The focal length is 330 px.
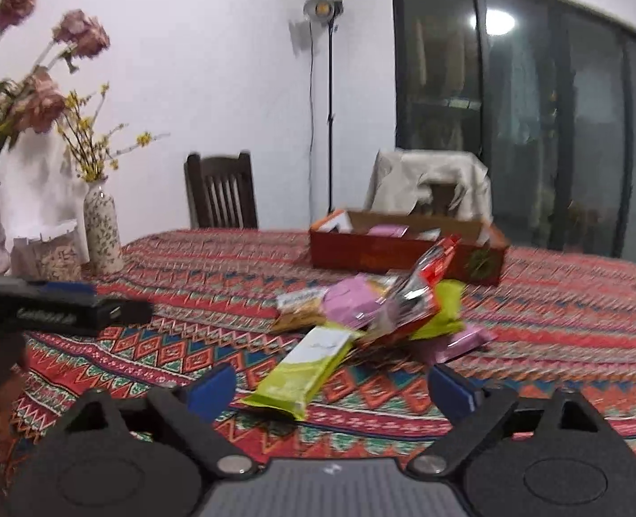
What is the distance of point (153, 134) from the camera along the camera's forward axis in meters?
0.819

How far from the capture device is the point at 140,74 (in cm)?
71.3

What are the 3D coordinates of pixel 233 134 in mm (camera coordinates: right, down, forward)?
(-336, -494, 1225)

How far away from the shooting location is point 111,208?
55.7 centimetres

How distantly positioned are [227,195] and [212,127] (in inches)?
10.30

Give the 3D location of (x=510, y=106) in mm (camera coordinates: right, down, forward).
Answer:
(1221, -1020, 1728)

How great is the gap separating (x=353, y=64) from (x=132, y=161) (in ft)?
5.032

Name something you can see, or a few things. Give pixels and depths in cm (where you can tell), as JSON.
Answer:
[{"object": "jar", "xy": [49, 252]}, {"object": "yellow-green pack", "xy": [304, 370], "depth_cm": 26.1}, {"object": "dark chair", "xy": [221, 196], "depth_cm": 115.4}]

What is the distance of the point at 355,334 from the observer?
32.4cm

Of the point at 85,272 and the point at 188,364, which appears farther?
the point at 85,272

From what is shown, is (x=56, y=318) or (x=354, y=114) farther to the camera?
(x=354, y=114)

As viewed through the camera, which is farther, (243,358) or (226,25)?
(226,25)

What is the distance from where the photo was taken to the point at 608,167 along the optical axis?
157.5 cm

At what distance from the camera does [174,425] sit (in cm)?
6.6

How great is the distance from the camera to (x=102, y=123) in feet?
2.071

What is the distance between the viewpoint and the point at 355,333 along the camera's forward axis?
12.95 inches

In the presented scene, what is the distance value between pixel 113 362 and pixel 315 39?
2.042m

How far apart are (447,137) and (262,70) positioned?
48.39 inches
